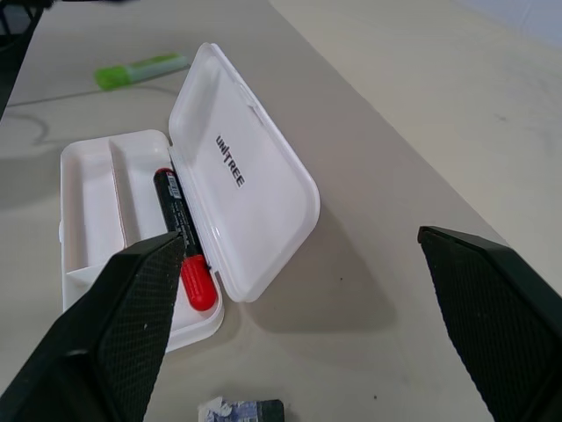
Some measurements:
Question: how far is the surface at (503, 293) from the surface at (227, 81) in real life
I need it in mm.
Answer: About 212 mm.

Question: Quick check: how far is the surface at (263, 282) from the surface at (49, 118)? I need it in mm.
Answer: About 289 mm.

Question: In this image, is the red marker over 300 mm away from the camera? (Use "absent" if it's out of view.)
Answer: No.

